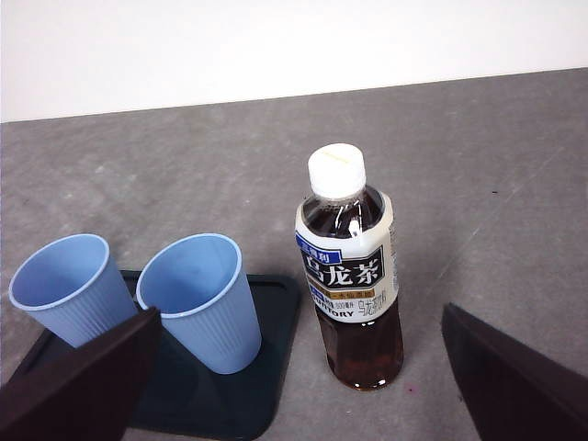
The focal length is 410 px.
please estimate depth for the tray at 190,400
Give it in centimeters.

Approximately 35.0 centimeters.

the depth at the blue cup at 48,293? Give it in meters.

0.368 meters, roughly.

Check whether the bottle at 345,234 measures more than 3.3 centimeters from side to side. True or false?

true

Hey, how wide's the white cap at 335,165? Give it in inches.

Best guess: 1.1 inches.

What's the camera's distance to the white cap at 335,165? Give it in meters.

I'd estimate 0.216 meters.

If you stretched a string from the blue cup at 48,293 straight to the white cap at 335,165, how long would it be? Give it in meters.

0.300 meters or so.

